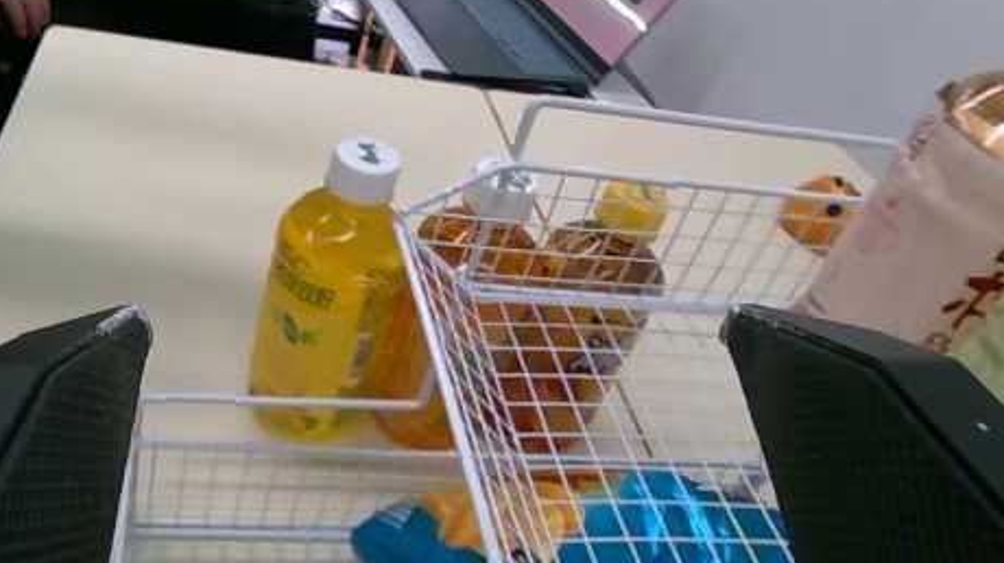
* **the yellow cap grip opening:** 0.029 meters.
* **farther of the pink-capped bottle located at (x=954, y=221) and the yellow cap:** The yellow cap.
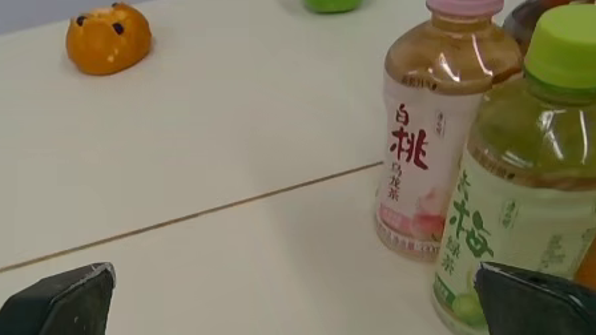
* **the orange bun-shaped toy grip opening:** 0.082 meters.
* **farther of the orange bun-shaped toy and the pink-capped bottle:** The orange bun-shaped toy.
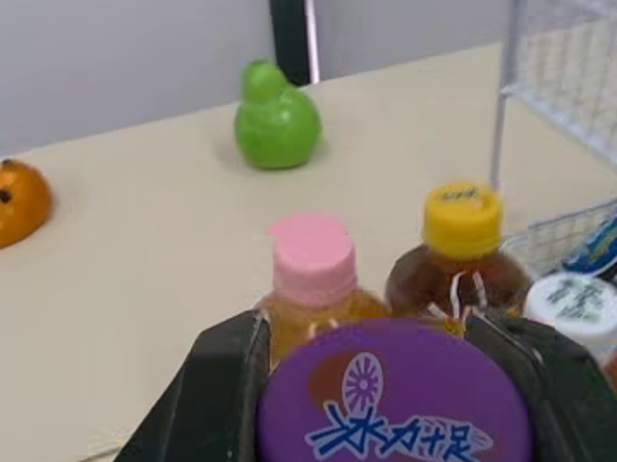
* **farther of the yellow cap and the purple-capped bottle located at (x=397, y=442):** The yellow cap.
